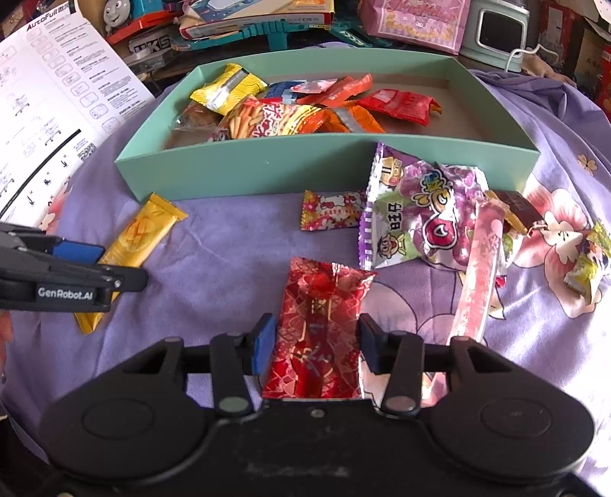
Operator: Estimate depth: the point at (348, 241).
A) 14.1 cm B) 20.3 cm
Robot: B
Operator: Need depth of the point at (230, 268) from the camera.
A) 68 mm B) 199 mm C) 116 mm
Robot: B
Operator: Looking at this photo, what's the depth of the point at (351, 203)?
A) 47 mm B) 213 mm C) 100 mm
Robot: B
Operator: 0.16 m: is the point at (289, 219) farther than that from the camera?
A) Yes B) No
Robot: A
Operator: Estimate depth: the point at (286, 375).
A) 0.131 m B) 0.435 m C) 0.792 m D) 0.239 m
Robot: A
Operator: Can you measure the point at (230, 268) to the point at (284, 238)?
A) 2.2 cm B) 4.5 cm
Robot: B
